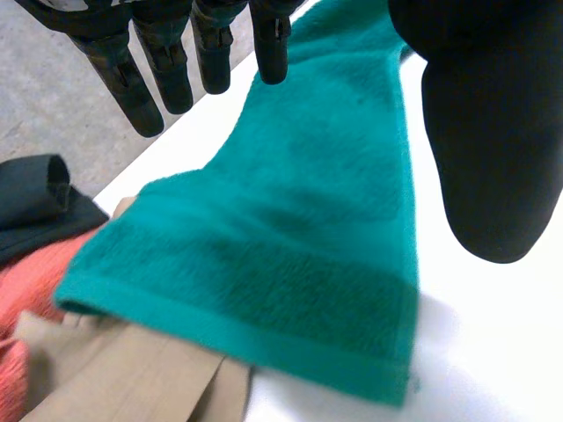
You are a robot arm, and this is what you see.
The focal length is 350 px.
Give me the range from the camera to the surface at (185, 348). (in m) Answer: around 0.180 m
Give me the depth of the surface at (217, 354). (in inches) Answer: around 7.0 in
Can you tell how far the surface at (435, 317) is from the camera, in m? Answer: around 0.160 m
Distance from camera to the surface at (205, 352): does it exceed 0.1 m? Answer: yep
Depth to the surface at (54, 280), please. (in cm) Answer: around 27.2 cm
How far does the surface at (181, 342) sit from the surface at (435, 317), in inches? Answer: around 5.0 in
